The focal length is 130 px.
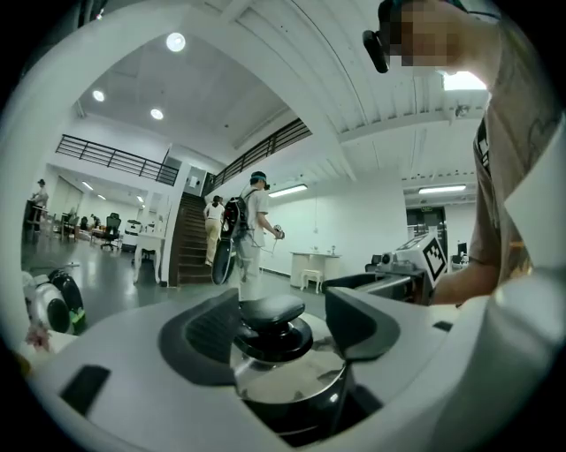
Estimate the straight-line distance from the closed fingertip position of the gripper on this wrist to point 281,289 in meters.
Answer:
2.69

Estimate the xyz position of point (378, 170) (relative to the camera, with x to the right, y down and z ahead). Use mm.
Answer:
(2096, -1190, 2430)

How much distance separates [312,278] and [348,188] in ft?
7.21

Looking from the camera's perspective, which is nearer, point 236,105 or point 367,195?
point 367,195

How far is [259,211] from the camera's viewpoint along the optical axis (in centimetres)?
129.4

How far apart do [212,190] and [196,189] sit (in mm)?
1736

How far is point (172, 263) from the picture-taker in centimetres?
166.6

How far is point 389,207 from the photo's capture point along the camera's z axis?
2216 millimetres

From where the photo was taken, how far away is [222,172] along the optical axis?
5000 mm

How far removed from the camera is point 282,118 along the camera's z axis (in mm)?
4452

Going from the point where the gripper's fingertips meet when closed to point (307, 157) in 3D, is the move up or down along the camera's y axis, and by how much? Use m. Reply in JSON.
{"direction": "up", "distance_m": 1.299}

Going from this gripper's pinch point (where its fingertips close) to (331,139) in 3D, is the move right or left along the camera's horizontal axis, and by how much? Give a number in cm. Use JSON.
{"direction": "right", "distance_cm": 68.4}

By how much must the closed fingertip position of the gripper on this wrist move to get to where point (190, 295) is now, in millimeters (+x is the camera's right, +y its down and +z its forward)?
(-1316, 946, 1421)

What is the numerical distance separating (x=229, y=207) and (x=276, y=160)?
6.432 feet

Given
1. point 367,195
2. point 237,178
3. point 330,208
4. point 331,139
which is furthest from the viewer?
point 237,178

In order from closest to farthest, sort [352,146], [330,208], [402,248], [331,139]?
[402,248], [331,139], [352,146], [330,208]

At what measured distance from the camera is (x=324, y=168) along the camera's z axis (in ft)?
9.07

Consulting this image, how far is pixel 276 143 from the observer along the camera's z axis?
299.0cm

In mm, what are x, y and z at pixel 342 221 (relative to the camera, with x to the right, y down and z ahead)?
(1318, -85, 2801)

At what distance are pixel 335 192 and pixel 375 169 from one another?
1044 mm

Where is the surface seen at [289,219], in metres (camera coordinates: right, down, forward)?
(0.183, -0.159, 3.748)

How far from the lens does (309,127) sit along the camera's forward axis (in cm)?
150.7

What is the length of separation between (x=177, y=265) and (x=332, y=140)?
3.01 metres

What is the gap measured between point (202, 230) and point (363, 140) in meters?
4.20

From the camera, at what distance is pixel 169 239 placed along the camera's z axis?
1.68 m

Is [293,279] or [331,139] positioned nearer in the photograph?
[331,139]

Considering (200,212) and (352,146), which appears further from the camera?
(200,212)
